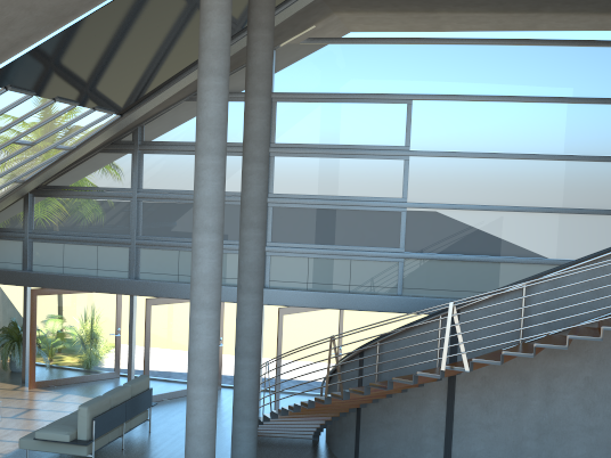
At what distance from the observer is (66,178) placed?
19.4 meters

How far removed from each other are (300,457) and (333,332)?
4513 mm

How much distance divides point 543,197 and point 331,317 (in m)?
4.43

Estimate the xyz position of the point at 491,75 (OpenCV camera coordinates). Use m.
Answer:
(3.15, -2.60, 17.85)

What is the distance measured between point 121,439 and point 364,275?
17.2ft

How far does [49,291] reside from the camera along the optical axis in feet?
63.7

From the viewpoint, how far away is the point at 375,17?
59.9ft

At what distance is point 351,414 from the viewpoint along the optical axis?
1487 centimetres

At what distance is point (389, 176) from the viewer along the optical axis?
18.0 meters

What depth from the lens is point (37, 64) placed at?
42.3ft

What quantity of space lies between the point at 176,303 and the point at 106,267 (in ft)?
5.02

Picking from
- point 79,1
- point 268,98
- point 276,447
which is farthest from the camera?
point 276,447

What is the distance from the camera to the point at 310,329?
18719mm

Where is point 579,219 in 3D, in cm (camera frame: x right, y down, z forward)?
(465, -15, 1787)

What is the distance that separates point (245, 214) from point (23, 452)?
15.9ft

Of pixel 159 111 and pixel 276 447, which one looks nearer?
pixel 276 447

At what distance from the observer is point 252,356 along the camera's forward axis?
1434cm

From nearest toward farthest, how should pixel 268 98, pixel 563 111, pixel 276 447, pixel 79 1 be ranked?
1. pixel 79 1
2. pixel 268 98
3. pixel 276 447
4. pixel 563 111

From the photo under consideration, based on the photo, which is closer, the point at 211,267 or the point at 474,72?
the point at 211,267

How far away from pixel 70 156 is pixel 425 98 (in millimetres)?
6376

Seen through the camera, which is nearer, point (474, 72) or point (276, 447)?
point (276, 447)

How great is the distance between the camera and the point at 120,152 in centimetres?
1897

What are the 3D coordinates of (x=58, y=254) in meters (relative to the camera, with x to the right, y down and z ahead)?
(-4.83, 0.49, 19.45)
